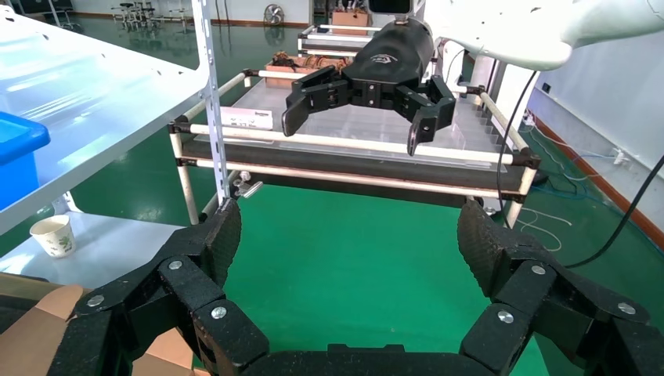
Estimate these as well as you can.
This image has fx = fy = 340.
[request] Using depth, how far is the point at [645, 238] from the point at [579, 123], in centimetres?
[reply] 112.2
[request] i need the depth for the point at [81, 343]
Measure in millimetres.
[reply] 79
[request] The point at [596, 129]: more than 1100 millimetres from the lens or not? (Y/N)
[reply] Y
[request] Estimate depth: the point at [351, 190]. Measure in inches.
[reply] 40.9
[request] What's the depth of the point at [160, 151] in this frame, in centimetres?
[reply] 262.9
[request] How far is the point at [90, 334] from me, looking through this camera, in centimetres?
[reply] 8.2
